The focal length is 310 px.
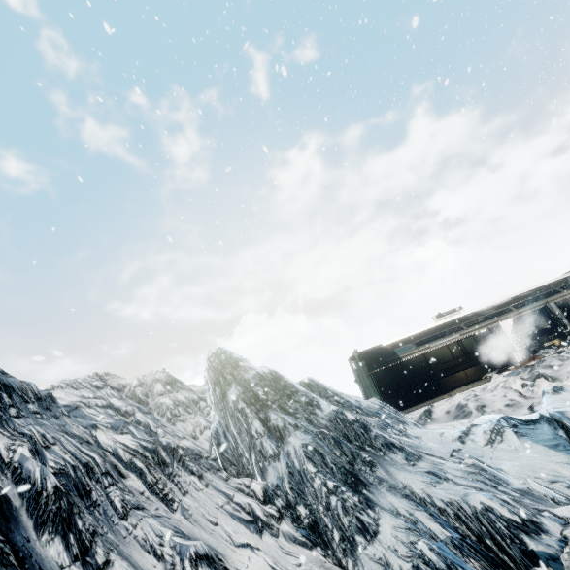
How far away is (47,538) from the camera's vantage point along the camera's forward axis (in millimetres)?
2691

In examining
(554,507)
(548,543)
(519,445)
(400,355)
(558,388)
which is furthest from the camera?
(400,355)

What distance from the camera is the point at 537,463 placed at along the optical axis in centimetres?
522

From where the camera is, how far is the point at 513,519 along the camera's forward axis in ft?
12.3

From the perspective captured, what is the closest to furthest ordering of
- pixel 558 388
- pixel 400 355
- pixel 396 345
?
pixel 558 388
pixel 400 355
pixel 396 345

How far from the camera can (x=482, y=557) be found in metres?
3.66

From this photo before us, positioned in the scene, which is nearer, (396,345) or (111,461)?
(111,461)

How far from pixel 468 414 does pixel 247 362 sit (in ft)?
33.4

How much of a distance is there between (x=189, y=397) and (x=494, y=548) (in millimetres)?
8130

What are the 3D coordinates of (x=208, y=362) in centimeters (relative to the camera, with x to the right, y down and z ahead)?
(-218, 228, 890)

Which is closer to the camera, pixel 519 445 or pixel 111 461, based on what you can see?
pixel 111 461

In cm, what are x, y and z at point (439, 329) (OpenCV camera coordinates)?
(1131, 339, 2229)

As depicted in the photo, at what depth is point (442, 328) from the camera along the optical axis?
2227cm

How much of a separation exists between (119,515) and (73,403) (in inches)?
175

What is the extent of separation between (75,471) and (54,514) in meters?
0.82

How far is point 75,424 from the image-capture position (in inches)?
198

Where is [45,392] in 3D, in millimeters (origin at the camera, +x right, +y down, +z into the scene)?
(-4240, 1945, 5575)

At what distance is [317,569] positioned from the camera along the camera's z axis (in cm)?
400

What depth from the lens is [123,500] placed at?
3666 mm

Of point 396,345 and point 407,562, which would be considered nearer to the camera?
point 407,562

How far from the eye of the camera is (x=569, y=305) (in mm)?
19606

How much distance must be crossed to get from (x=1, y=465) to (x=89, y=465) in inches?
36.1

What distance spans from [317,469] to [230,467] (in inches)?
93.9
